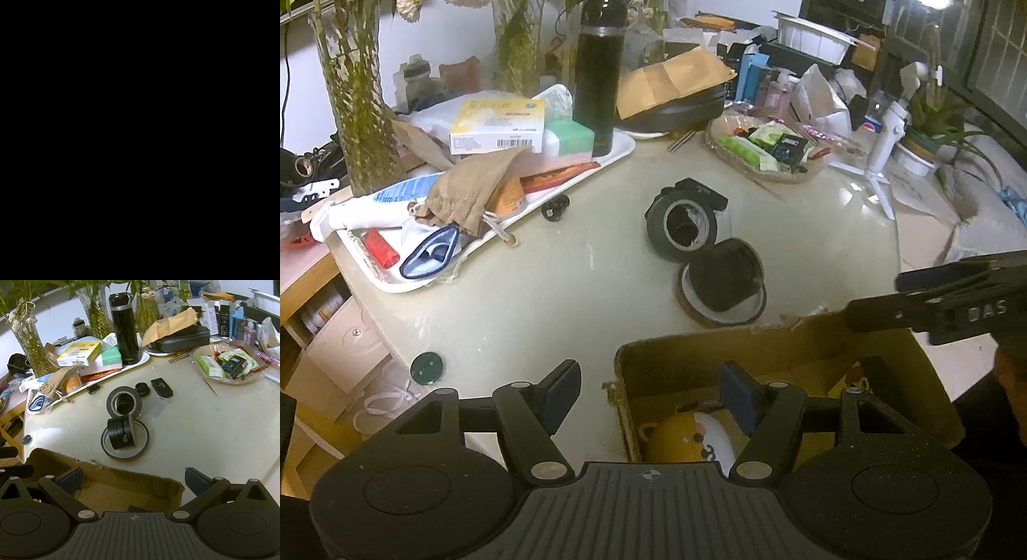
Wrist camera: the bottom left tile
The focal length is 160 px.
point [247, 508] camera range:
5 centimeters
line length the pale table seen at [211, 431] to the small black block seen at [161, 387]:
16 centimeters
the black tape roll seen at [123, 404] depth estimate:
33 centimeters
the small black block seen at [161, 387] vs point [133, 412] farther:
the small black block seen at [161, 387]
the knurled knob seen at [142, 388] depth (from camera):
39 centimeters
